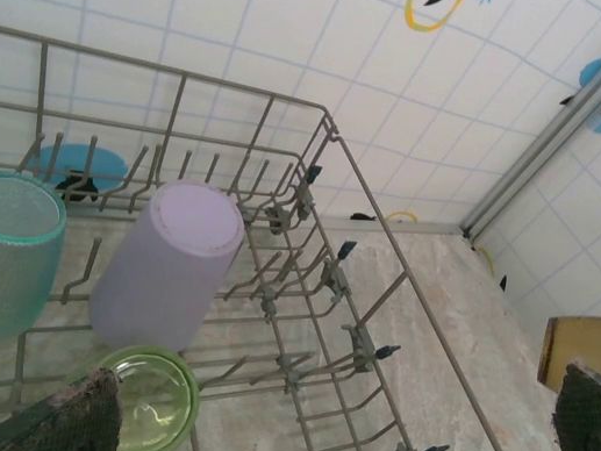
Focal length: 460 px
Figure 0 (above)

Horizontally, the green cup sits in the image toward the left.
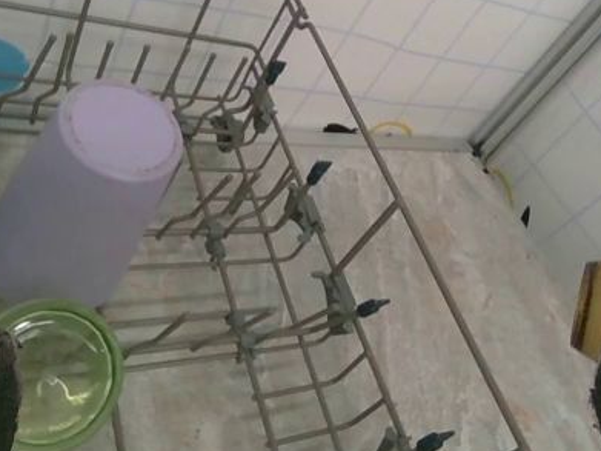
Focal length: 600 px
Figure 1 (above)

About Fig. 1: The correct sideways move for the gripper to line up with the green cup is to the left.
